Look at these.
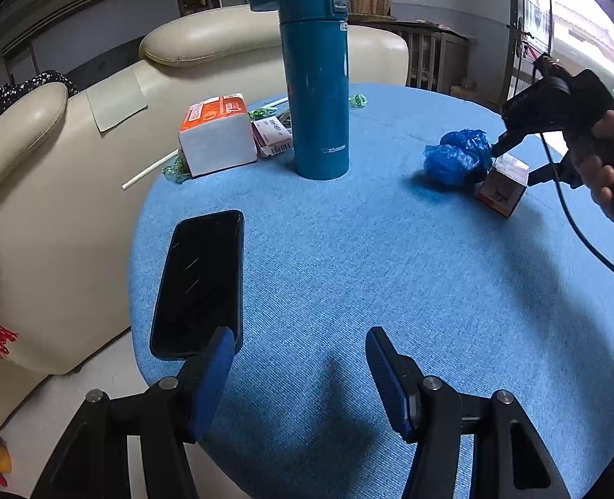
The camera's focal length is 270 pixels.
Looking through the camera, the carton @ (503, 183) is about 0.23 m away.
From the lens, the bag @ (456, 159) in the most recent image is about 0.24 m away.
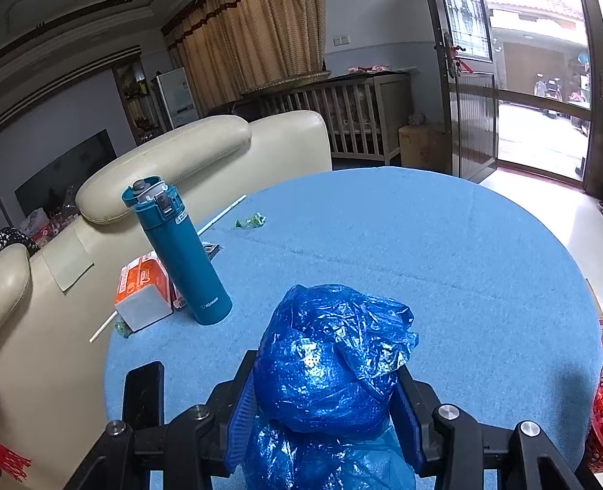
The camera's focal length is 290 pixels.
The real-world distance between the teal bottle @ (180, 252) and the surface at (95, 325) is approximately 0.45 m.
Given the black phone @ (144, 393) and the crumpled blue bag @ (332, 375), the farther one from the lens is the black phone.
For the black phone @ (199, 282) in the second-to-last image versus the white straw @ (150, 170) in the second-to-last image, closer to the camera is the black phone.
